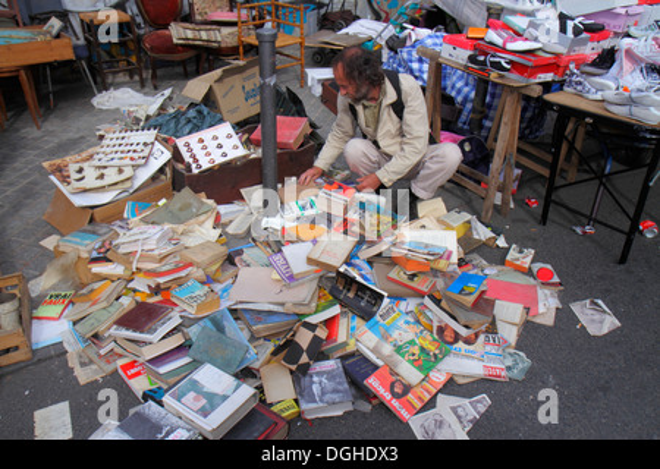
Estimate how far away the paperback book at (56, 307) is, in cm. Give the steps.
Endpoints: (32, 318), (73, 292)
Real span ~ 28.9 cm
Span in pixels = sqrt((73 - 32)**2 + (318 - 292)**2) = 49 px
Focal length ~ 470 px
Distance from the camera = focal length * real span / span in pixels = 470 * 28.9 / 49 = 277.2 cm
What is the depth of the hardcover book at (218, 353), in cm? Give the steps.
Endpoints: (191, 337), (242, 362)
Real span ~ 28.0 cm
Span in pixels = sqrt((242 - 191)**2 + (362 - 337)**2) = 57 px
Distance from the camera = focal length * real span / span in pixels = 470 * 28.0 / 57 = 230.9 cm
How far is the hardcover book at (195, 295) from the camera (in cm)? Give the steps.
Endpoints: (170, 297), (220, 297)
Real span ~ 27.8 cm
Span in pixels = 220 - 170 = 50 px
Distance from the camera = focal length * real span / span in pixels = 470 * 27.8 / 50 = 261.3 cm
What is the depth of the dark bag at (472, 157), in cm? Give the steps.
Endpoints: (474, 135), (475, 169)
Real span ~ 30.0 cm
Span in pixels = sqrt((475 - 474)**2 + (169 - 135)**2) = 34 px
Distance from the camera = focal length * real span / span in pixels = 470 * 30.0 / 34 = 414.7 cm
